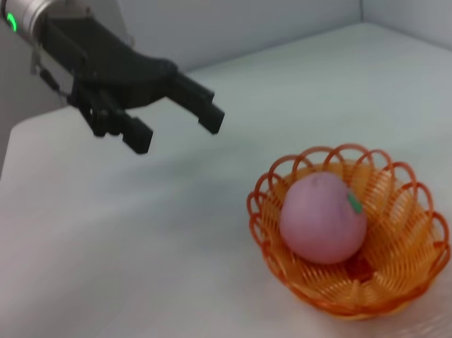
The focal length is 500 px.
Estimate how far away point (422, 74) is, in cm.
63.5
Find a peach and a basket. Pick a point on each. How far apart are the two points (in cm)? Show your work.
Peach: pixel (322, 219), depth ≈ 33.5 cm
Basket: pixel (407, 224), depth ≈ 35.7 cm
Gap in the image plane ≈ 6.3 cm
Depth gap = 35.7 − 33.5 = 2.2 cm
Distance = √(gap in the image plane² + depth gap²) = √(6.3² + 2.2²) = 6.7 cm
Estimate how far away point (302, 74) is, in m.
0.715
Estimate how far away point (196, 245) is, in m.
0.415
